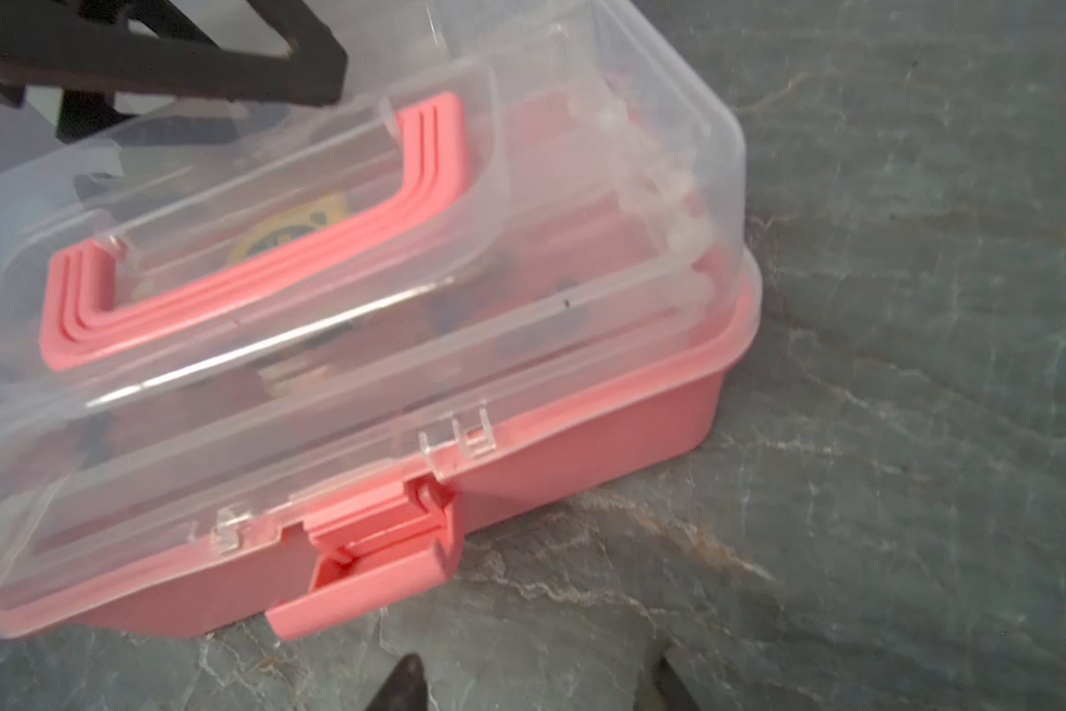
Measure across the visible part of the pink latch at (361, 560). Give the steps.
Physical span ≈ 3.1 cm
Opposite edges: (340, 502), (379, 608)
Apparent span = sqrt((379 - 340)^2 + (608 - 502)^2) = 113 px
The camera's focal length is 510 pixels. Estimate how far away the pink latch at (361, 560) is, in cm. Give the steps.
Depth = focal length * physical span / apparent span = 510 * 3.1 / 113 = 14.0 cm
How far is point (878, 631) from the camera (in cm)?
16.9
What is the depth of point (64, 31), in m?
0.103
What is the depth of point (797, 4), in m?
0.360
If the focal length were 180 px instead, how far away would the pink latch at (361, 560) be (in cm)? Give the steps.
Depth = focal length * physical span / apparent span = 180 * 3.1 / 113 = 4.9 cm
